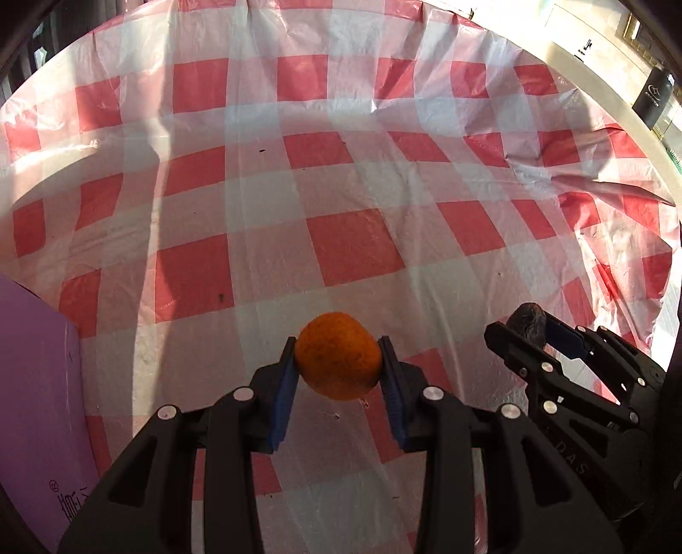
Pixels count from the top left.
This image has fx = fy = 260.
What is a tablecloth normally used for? Covering and protecting a table.
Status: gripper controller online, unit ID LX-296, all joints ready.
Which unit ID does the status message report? The status message reports unit ID LX-296.
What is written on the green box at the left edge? The box is purple, not green.
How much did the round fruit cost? Can't tell from a photo.
What depth would a depth sensor at the camera report for the point at 290,331? Roughly is fine. 6 inches
